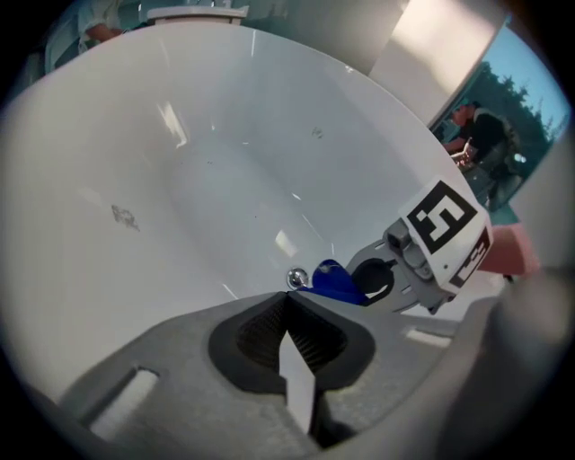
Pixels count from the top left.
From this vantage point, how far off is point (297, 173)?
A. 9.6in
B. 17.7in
B.
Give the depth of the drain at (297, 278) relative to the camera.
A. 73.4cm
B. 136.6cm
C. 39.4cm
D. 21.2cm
C.
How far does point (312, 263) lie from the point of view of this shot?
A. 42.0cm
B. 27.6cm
A.
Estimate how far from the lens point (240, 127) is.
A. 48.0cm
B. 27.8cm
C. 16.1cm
A.
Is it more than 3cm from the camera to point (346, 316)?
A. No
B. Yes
B.
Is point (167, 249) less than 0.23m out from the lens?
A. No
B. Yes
A.
